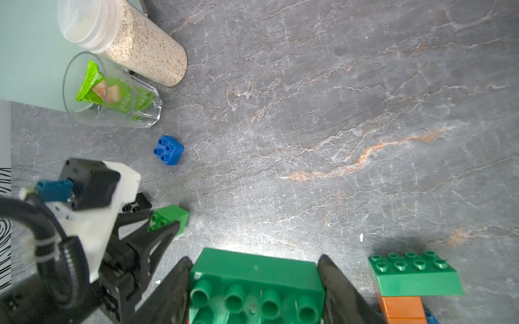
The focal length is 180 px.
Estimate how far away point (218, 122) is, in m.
0.27
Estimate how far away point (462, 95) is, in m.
0.18
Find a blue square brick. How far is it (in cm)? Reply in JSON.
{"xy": [168, 151], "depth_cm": 26.6}
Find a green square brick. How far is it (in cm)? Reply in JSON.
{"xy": [409, 274], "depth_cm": 17.1}
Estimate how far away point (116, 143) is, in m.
0.33
